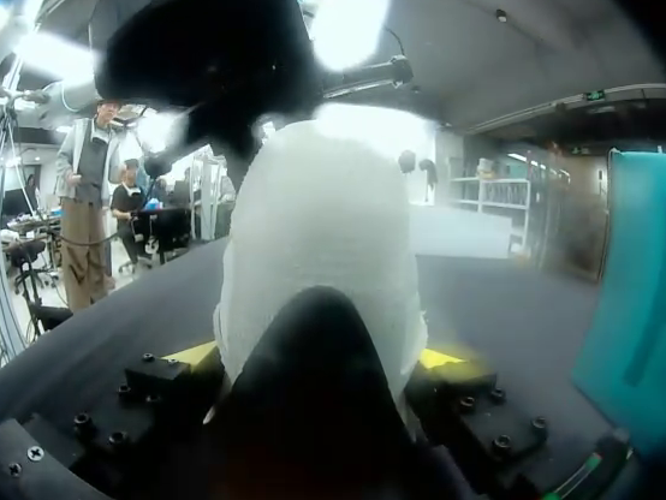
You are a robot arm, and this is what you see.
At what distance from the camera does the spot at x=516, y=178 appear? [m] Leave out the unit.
2.78
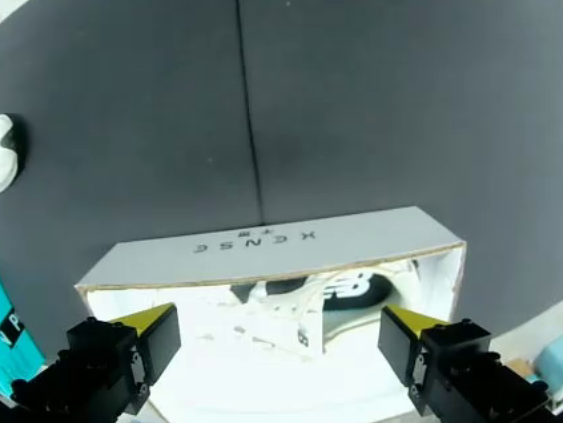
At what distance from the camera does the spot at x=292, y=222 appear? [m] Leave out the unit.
0.31
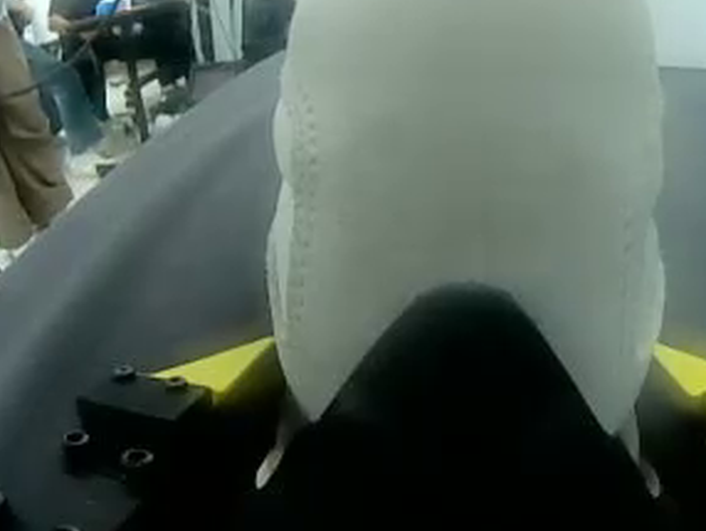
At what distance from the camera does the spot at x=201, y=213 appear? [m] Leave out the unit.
0.24
